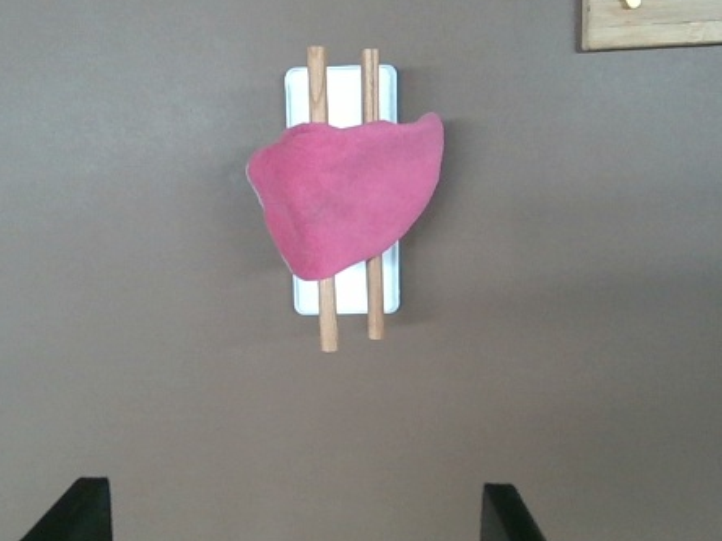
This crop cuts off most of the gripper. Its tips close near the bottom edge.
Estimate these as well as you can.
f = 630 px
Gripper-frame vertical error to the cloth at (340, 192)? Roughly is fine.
The gripper's vertical error to the cloth at (340, 192), expressed in its own frame, is 4 inches up.

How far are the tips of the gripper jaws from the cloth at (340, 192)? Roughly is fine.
From the fingertips, the distance to the cloth at (340, 192) comes to 14 inches.

